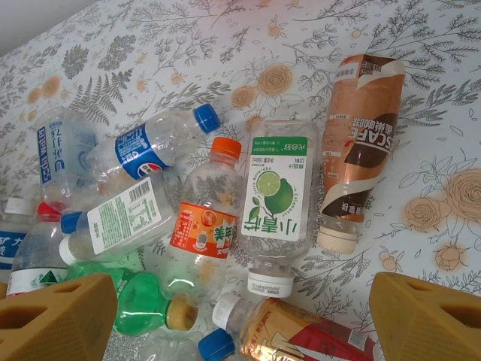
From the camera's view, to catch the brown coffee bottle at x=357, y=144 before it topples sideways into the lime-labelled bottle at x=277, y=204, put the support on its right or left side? left
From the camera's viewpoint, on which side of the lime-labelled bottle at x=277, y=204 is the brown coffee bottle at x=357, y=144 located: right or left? right
